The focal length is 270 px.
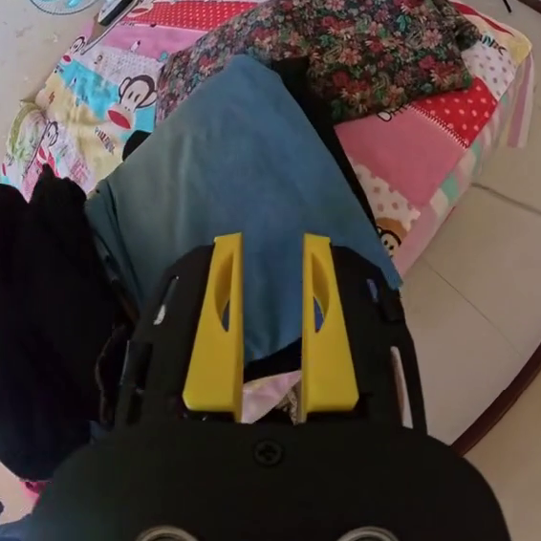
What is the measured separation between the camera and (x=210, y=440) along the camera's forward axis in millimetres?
49

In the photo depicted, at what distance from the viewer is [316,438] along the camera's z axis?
0.164 ft

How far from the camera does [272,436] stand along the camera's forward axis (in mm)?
51

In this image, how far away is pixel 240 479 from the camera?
4.4 cm

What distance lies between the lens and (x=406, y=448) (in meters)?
0.047

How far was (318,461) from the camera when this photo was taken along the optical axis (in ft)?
0.152

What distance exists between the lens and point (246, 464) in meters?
0.046
